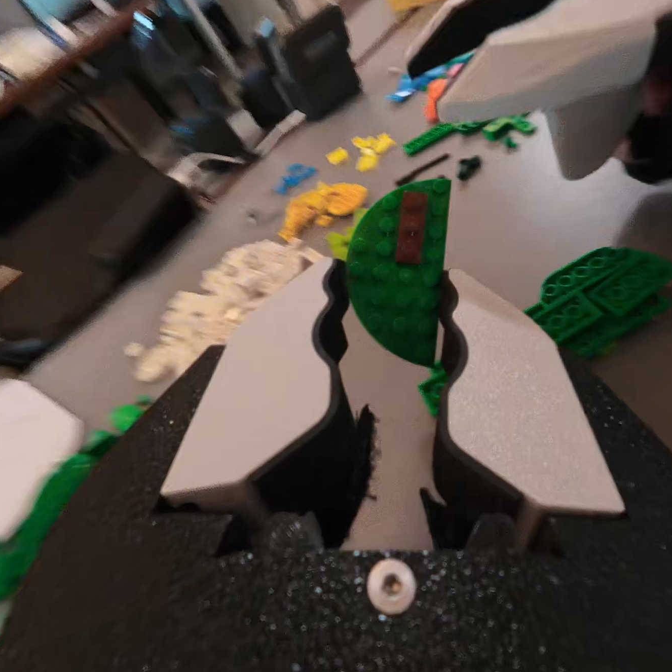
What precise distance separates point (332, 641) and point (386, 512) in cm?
12.8

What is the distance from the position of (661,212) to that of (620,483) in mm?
184

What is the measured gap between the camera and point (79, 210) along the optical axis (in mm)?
476

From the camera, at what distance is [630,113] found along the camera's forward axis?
115 mm

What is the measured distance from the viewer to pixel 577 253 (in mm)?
189

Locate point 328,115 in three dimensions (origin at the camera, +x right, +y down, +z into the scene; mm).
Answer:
(-4, -251, 443)

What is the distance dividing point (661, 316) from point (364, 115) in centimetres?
34.6

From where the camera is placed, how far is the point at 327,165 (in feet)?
1.22

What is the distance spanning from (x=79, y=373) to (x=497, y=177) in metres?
0.34

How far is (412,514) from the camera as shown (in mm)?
163

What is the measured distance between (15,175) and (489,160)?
171.7 cm

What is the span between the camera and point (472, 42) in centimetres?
12.3

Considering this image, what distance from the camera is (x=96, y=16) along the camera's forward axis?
1551mm

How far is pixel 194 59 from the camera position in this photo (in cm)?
443.3

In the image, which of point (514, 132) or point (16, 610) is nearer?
point (16, 610)

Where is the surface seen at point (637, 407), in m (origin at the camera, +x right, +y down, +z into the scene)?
(0.113, 0.026, 0.141)

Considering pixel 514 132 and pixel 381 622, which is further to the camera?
pixel 514 132

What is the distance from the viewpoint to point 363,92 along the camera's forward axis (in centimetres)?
43.7

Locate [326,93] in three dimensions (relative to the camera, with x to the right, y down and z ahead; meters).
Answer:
(-0.006, -0.266, 0.426)
